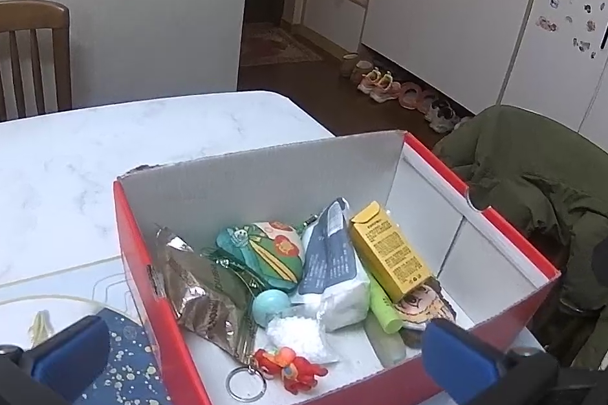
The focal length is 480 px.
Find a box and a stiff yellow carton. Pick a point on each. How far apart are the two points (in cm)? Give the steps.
Box: at (493, 274), depth ≈ 38.3 cm
Stiff yellow carton: at (396, 265), depth ≈ 37.0 cm
Gap across the image ≈ 9.4 cm
Depth gap = 38.3 − 37.0 = 1.3 cm
Straight-line distance = √(gap across the image² + depth gap²) = √(9.4² + 1.3²) = 9.5 cm
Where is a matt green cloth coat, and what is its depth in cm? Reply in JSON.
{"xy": [522, 163], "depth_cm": 76.0}
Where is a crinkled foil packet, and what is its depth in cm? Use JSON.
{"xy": [209, 297], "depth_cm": 34.6}
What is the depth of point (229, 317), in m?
0.352
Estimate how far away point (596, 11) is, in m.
1.426
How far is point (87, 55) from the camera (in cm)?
123.1
